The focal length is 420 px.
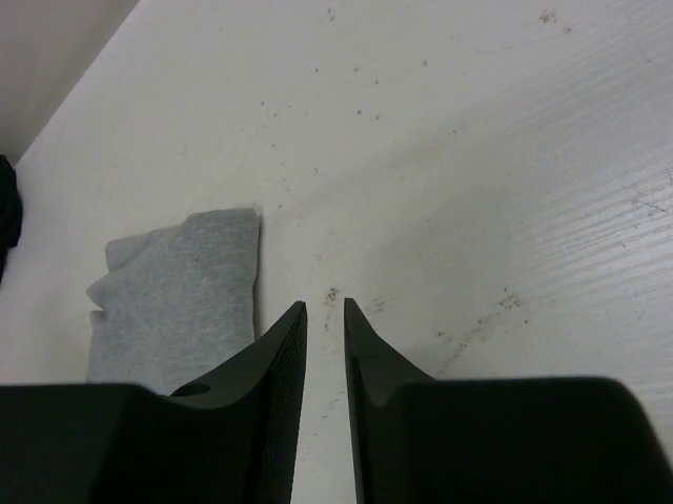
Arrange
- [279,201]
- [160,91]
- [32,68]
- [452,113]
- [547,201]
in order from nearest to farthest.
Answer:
[547,201]
[452,113]
[279,201]
[160,91]
[32,68]

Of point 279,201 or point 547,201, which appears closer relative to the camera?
point 547,201

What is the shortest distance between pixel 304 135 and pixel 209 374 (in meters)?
0.213

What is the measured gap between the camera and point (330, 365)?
22.9 cm

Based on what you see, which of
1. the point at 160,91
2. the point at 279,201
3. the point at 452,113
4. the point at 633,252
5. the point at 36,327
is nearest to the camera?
the point at 633,252

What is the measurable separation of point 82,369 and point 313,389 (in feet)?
1.025

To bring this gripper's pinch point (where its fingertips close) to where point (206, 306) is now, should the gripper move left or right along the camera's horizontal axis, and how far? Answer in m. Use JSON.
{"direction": "left", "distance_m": 0.077}

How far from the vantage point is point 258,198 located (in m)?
0.290

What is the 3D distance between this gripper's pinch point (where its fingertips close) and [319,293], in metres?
0.093

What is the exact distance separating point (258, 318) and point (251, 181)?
99 mm

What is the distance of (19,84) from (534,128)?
2.375 ft

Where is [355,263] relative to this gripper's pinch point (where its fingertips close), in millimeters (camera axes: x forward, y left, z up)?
(80, -15, 15)

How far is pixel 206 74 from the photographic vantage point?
36.2 centimetres

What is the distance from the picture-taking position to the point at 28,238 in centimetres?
59.9

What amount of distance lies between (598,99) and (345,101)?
0.138m

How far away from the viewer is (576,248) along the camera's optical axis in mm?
164

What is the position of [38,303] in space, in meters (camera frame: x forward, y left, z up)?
(0.531, 0.390, -0.063)

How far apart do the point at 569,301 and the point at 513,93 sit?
0.321 ft

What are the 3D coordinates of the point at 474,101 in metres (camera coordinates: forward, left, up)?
(0.201, -0.067, 0.076)

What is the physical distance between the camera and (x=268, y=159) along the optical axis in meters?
0.290

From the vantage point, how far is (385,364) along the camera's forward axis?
8.8cm

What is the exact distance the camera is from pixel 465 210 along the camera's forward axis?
196mm

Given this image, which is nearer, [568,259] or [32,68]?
[568,259]

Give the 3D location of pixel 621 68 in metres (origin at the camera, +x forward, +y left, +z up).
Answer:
(0.164, -0.114, 0.075)

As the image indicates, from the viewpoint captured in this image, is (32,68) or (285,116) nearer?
(285,116)

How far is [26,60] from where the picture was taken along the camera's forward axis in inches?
22.30

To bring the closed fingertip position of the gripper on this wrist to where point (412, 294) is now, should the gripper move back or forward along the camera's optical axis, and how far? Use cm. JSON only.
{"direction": "forward", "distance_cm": 5.6}
